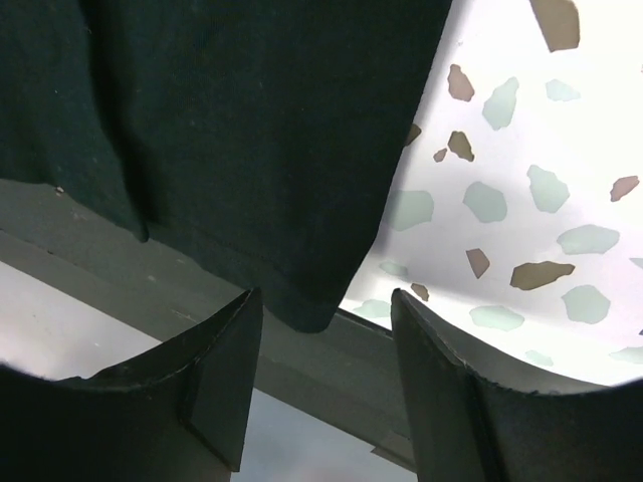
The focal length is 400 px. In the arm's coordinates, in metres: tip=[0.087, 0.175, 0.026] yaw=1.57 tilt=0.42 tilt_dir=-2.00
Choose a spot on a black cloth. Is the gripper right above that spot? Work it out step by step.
Black cloth: pixel (233, 130)
Where the gripper would land: (339, 270)
Offset right in the image ~ -0.040 m
Offset up in the image ~ 0.054 m
Image right, in the arm's axes = (cos(yaw), sin(yaw)) = (cos(1.57), sin(1.57)) = (0.001, 1.000)
Image up, in the arm's axes = (-sin(yaw), cos(yaw)) = (-1.000, 0.001)
Move = offset right * image right + offset up * image up = -0.040 * (0.001, 1.000) + 0.054 * (-1.000, 0.001) = (-0.054, -0.040) m
Goal = tip + move = (0.087, 0.175) + (-0.054, -0.040) = (0.033, 0.135) m
Distance to move = sqrt((-0.054)**2 + (-0.040)**2) = 0.067 m
Lined up (within 0.02 m)? 0.067 >= 0.02, so no
